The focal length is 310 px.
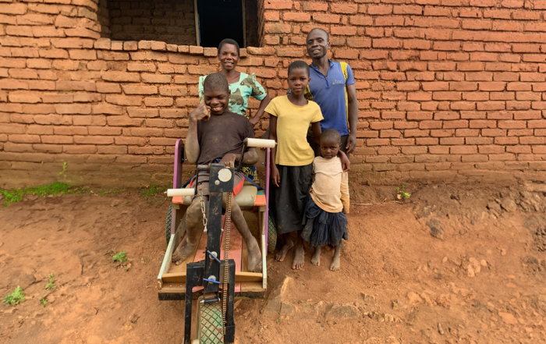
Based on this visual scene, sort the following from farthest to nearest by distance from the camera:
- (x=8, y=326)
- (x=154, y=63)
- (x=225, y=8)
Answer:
(x=225, y=8)
(x=154, y=63)
(x=8, y=326)

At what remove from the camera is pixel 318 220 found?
287cm

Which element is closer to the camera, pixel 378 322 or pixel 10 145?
pixel 378 322

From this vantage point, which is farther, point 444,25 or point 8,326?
point 444,25

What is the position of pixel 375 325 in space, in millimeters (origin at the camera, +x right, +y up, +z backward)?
(783, -1173, -2373)

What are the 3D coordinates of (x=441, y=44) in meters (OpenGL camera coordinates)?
(2.00, 1.51, -3.69)

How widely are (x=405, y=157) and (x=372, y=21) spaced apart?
1.70 meters

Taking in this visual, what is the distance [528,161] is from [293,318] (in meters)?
3.77

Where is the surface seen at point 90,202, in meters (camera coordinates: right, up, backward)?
(-2.19, -0.37, -3.74)

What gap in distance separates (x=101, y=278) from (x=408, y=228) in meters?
3.15

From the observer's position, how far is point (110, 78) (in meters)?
3.60

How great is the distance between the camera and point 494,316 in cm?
250

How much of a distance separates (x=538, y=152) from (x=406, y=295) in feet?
9.69

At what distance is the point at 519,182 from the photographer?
4051 millimetres

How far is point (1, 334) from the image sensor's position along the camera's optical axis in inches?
86.2

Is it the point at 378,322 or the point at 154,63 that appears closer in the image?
the point at 378,322

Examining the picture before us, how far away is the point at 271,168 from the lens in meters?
2.85

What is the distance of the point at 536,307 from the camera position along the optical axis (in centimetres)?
259

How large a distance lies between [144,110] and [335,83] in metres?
2.26

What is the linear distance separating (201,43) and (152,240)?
4.49 m

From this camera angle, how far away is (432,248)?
329cm

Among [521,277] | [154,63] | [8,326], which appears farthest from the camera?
[154,63]

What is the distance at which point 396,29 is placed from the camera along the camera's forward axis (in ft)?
11.9
